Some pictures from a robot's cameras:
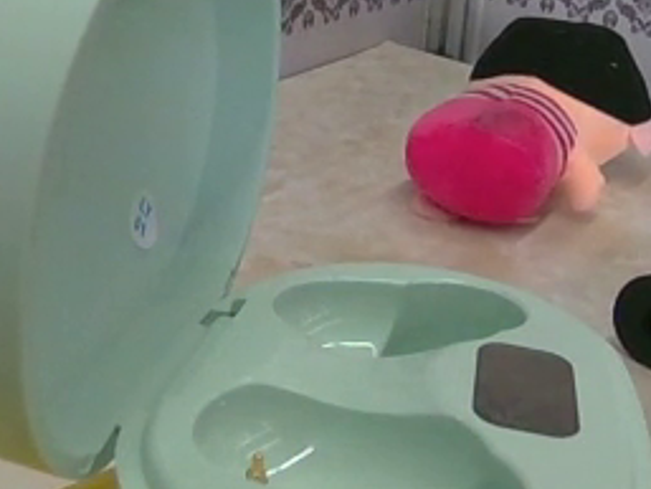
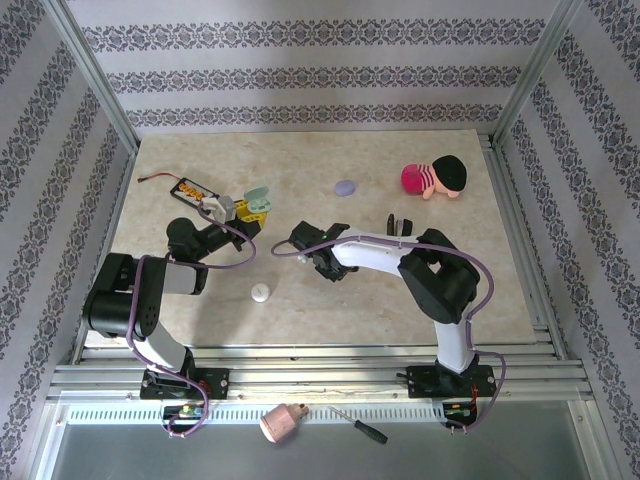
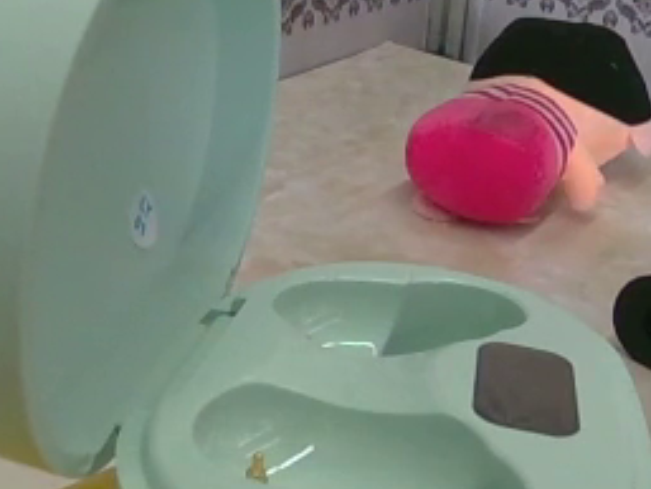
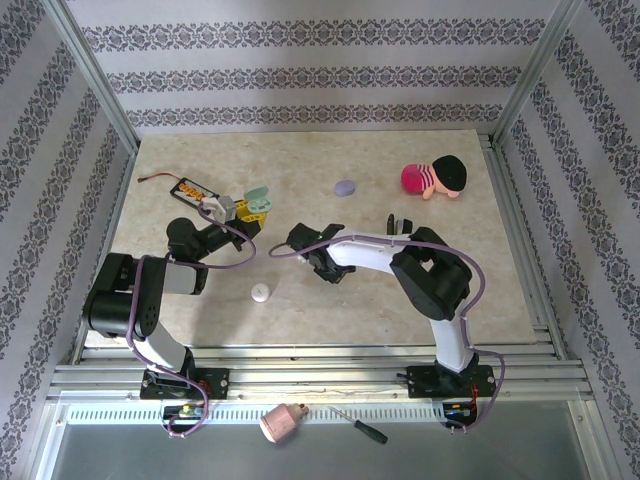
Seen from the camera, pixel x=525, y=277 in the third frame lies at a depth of 518 mm.
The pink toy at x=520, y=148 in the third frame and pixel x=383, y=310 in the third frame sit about 444 mm from each other.
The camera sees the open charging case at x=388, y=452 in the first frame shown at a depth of 78 mm.
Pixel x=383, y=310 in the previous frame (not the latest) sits 104 mm from the camera.
